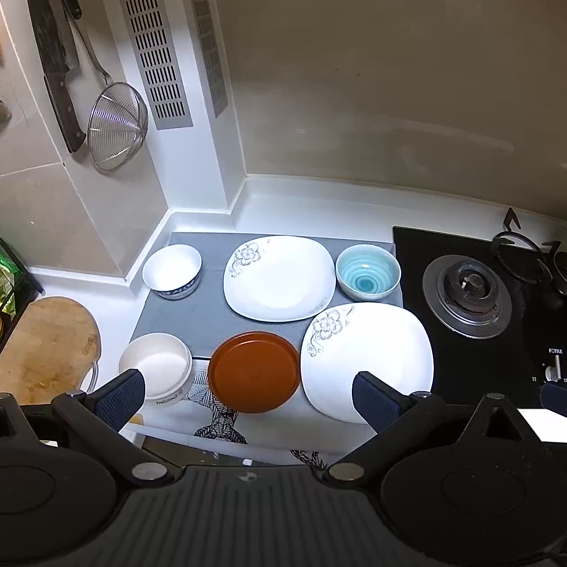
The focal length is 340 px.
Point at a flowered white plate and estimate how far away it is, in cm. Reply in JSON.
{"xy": [278, 279], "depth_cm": 65.0}
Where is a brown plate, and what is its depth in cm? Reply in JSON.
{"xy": [253, 372], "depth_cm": 54.3}
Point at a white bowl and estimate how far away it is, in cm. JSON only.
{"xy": [171, 273], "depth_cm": 65.4}
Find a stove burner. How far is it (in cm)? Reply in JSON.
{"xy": [465, 293], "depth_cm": 53.7}
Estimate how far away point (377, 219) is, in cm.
73.3
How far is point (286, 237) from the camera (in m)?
0.678
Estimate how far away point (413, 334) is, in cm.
51.7
